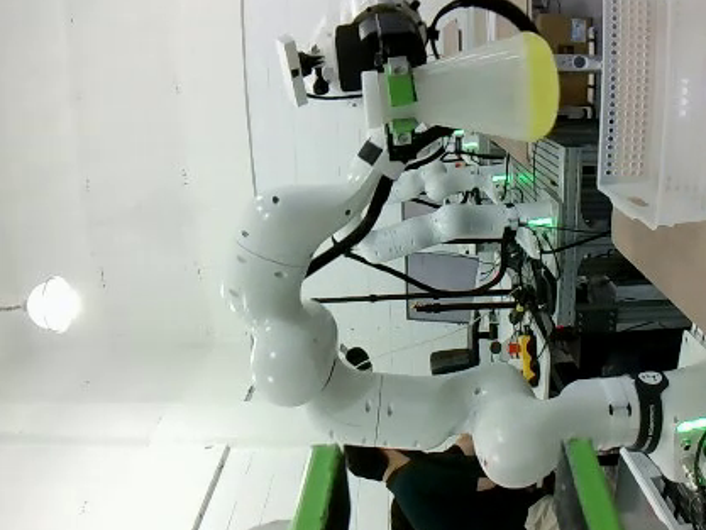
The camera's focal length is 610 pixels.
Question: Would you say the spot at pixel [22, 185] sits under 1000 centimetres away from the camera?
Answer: yes

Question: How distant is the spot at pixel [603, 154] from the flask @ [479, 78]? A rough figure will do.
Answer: 35 centimetres

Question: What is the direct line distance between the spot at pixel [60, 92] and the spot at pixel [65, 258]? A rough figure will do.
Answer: 133 centimetres

